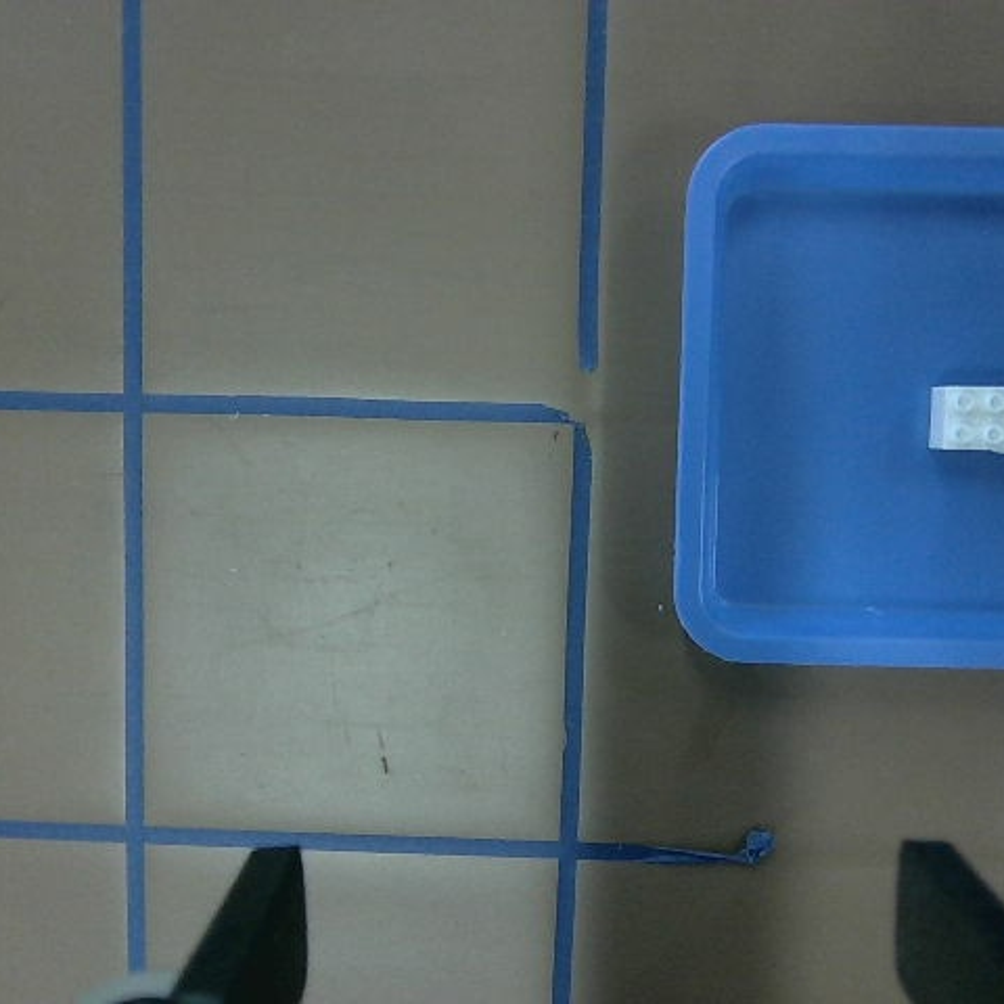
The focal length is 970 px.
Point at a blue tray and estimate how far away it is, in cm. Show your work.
Location: (871, 266)
Edge pixels: (933, 666), (942, 129)
Size in pixels = sqrt((942 - 933)^2 + (666 - 129)^2) = 537 px
Physical size ≈ 26.3 cm
Depth = focal length * physical size / size in pixels = 970 * 26.3 / 537 = 47.5 cm
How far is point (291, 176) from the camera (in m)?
0.506
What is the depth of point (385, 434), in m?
0.517
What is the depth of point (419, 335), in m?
0.512
